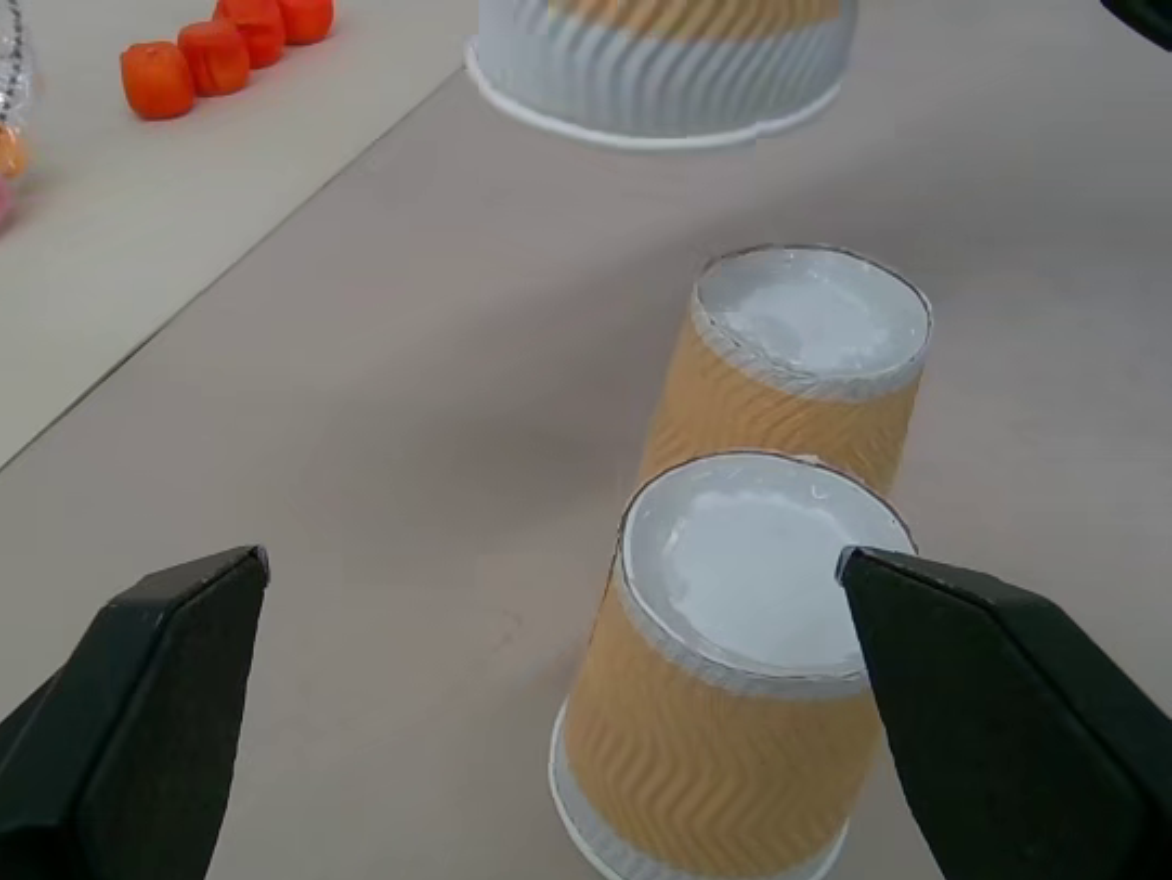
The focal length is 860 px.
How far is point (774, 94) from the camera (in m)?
0.154
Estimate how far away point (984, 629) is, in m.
0.076
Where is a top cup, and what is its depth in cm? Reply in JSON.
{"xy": [620, 74], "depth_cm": 14.9}
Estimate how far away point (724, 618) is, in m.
0.134
